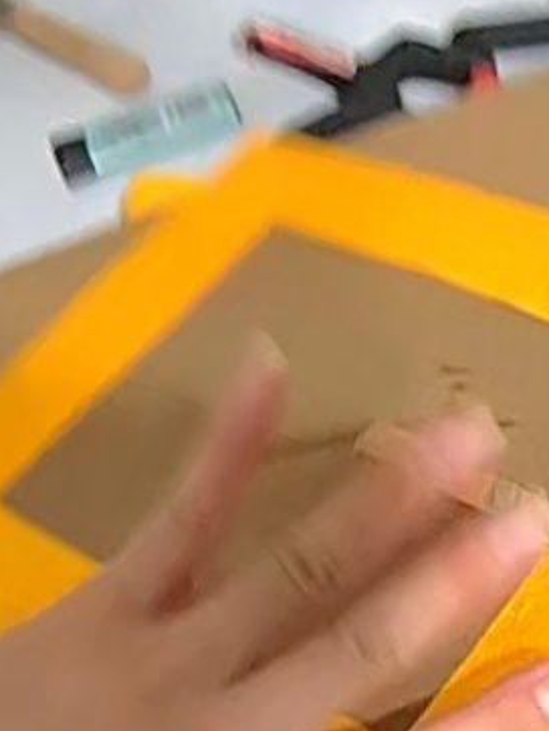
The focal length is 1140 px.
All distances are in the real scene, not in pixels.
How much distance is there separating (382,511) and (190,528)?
0.042m

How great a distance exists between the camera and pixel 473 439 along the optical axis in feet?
0.800

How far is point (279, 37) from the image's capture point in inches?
19.47

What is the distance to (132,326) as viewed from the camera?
0.382m

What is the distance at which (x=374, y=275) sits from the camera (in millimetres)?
363

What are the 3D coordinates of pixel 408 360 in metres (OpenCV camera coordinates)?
(0.039, -0.001, 0.331)

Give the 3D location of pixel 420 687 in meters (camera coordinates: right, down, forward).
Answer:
(0.034, 0.075, 0.258)

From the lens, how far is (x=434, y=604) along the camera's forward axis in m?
0.244

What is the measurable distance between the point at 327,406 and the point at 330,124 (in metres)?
0.190

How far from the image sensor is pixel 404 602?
0.800 ft

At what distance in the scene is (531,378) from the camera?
316mm

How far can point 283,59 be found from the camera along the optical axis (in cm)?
49.8

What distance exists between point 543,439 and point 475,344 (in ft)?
0.142

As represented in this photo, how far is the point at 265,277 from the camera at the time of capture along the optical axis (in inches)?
14.90

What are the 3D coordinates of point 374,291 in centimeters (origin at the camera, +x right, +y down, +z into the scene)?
(3.1, -2.2, 35.6)

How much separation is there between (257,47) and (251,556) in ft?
1.009
